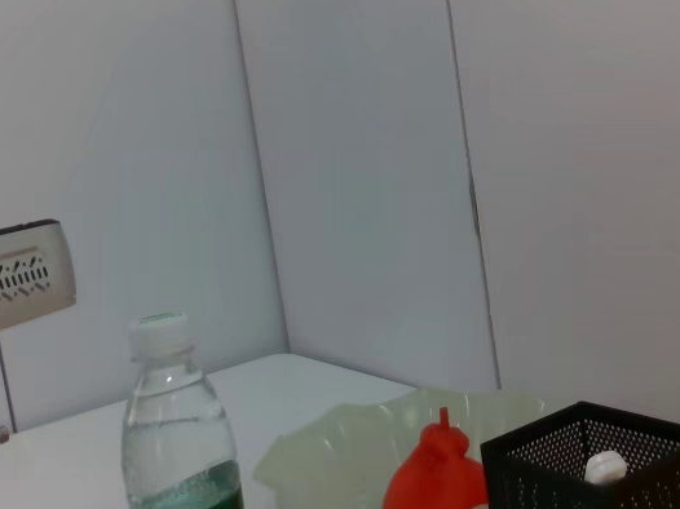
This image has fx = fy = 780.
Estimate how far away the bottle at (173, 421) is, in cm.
40.1
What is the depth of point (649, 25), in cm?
52.2
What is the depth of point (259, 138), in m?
0.997
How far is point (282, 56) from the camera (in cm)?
91.5
